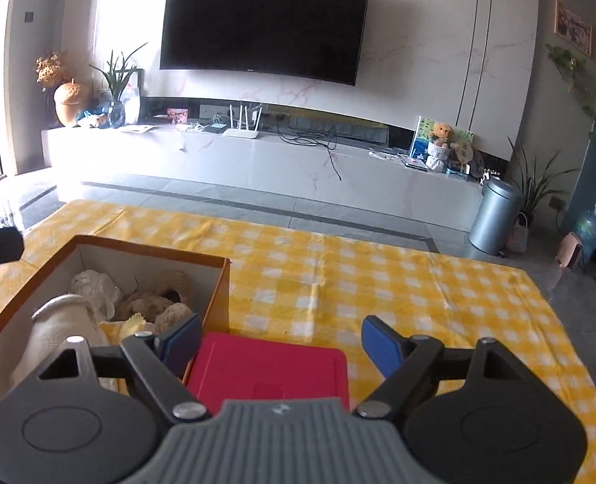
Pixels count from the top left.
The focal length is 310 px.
Which one is closer to the lens, the spot at [333, 65] or the spot at [163, 315], in this image?
spot at [163, 315]

Straight-line distance, the spot at [521, 246] to the spot at [497, 44] in m? Digits only.
1.25

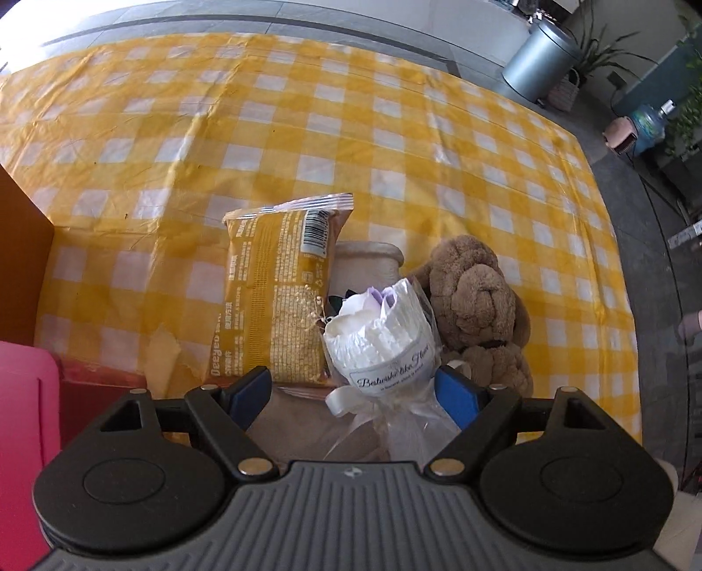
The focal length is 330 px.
Straight-line distance, the spot at [288, 53] to the spot at [214, 403] in m? Digits only.
0.37

